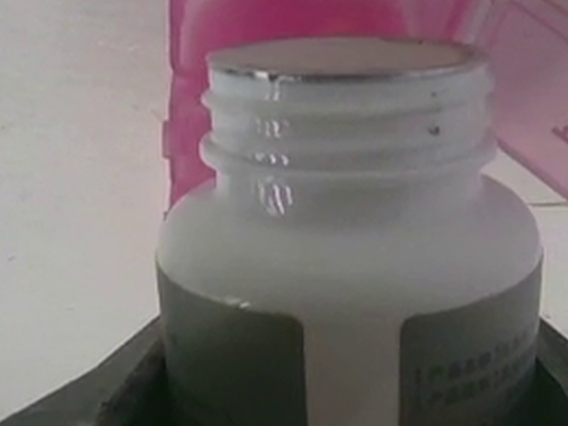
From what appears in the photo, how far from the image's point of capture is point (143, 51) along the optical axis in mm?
151

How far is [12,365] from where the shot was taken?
0.295 meters

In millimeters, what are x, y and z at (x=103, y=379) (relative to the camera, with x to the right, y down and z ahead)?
(-22, 20, 105)

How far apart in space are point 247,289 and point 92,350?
201 mm

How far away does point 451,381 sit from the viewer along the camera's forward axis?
0.094 m

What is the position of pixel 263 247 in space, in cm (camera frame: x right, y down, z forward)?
(-0.2, 0.4, 9.3)

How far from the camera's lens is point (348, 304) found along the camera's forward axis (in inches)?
3.53

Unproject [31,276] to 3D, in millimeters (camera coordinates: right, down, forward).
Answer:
(-66, 17, 232)

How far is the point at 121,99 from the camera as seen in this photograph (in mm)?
164

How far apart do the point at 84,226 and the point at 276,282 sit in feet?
0.411

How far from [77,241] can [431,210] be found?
0.139m

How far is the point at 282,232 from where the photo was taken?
0.305ft

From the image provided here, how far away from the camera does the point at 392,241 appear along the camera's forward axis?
91 mm

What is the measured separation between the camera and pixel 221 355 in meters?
0.097

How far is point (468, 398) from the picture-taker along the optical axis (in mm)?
96

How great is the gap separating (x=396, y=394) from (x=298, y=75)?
36mm

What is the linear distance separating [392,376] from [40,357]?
8.54 inches
